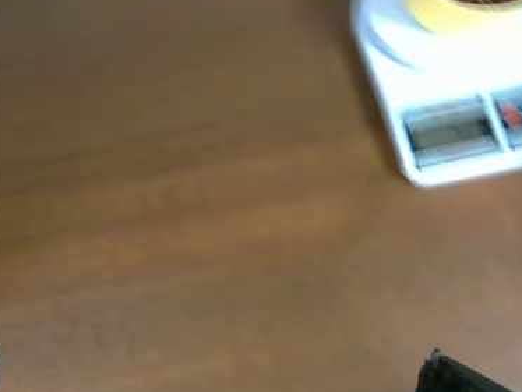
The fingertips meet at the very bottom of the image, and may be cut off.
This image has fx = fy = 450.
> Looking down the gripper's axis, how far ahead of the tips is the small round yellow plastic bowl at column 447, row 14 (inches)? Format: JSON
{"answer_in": 11}
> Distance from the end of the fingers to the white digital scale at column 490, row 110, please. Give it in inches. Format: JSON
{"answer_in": 14}
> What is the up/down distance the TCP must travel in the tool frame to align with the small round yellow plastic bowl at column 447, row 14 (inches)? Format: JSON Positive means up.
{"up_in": 2}
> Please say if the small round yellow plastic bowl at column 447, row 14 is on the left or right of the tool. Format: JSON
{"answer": "right"}
